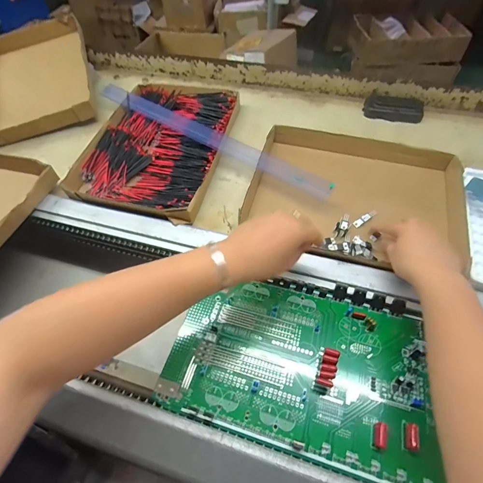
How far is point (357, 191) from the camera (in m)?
0.447
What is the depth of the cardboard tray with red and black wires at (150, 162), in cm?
56.3
